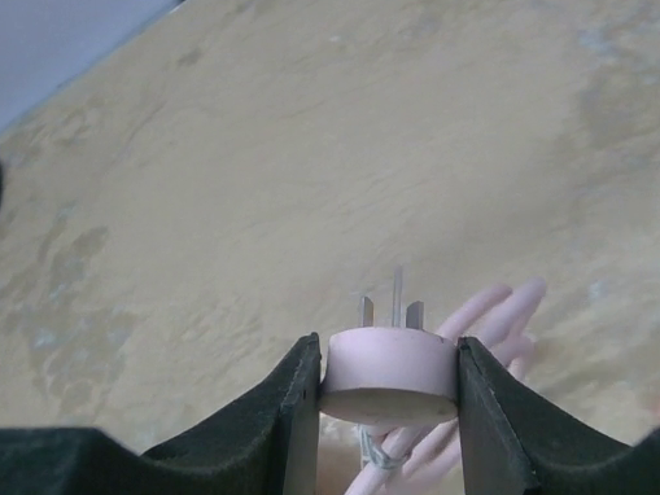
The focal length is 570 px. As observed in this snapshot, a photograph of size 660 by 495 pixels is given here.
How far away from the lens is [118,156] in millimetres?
464

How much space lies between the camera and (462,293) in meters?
0.278

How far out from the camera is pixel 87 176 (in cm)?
47.6

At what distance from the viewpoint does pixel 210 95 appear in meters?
0.434

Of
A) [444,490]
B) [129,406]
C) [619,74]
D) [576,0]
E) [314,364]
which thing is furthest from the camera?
[129,406]

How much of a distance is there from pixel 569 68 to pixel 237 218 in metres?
0.221

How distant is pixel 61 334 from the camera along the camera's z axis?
0.422m

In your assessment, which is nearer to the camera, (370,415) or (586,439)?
(586,439)

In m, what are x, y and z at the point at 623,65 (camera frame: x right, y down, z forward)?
(0.152, -0.095, 0.275)

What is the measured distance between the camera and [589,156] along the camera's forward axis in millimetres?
268

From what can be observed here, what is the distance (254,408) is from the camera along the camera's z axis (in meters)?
0.096

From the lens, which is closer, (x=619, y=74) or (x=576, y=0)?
(x=619, y=74)

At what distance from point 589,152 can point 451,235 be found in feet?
0.266

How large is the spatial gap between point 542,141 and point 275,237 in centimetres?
16.7

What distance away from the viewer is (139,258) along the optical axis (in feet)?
1.341

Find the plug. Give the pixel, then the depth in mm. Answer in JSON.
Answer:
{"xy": [385, 375], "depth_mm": 120}

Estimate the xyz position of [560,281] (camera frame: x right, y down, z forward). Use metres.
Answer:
(0.109, 0.016, 0.255)

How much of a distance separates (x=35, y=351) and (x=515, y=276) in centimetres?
34.6
